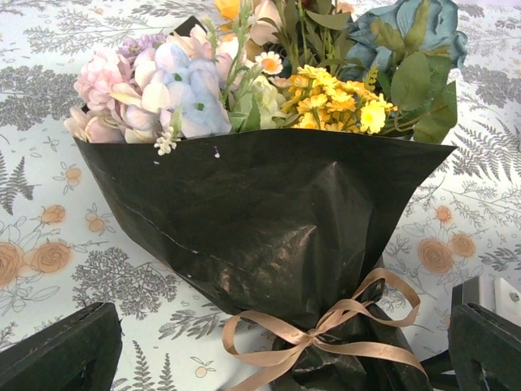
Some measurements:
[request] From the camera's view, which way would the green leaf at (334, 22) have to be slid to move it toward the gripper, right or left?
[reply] left
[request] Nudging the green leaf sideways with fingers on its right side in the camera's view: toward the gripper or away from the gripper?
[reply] toward the gripper
